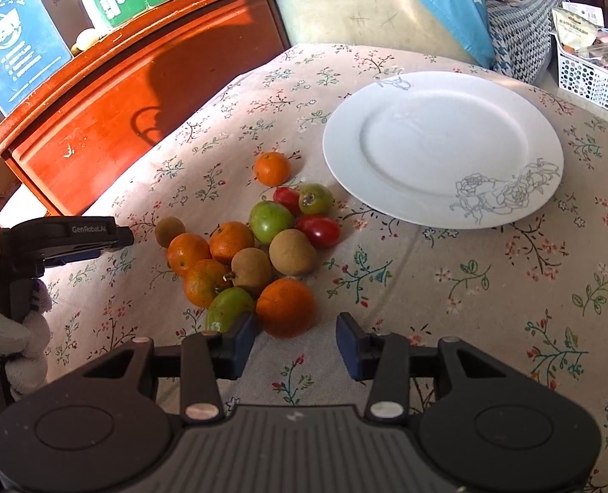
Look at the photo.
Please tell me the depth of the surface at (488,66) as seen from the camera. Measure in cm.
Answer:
Maybe 30.4 cm.
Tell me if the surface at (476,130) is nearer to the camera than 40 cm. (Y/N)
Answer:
Y.
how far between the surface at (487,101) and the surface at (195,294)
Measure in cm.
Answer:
Looks like 30.1 cm.
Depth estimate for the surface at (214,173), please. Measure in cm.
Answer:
It's 30.0 cm away.
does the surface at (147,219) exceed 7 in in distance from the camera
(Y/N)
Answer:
Y.
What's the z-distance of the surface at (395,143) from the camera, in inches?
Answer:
I'd estimate 9.6 in.
